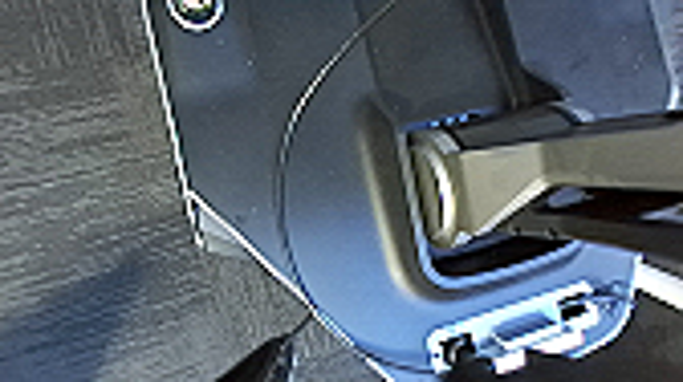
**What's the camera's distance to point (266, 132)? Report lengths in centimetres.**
38.9 cm

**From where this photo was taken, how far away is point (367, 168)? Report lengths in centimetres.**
39.7 cm

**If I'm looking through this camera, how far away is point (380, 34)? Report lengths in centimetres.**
45.6 cm

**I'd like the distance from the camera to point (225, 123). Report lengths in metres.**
0.381 m

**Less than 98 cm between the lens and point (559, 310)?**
yes

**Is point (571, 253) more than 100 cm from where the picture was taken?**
no

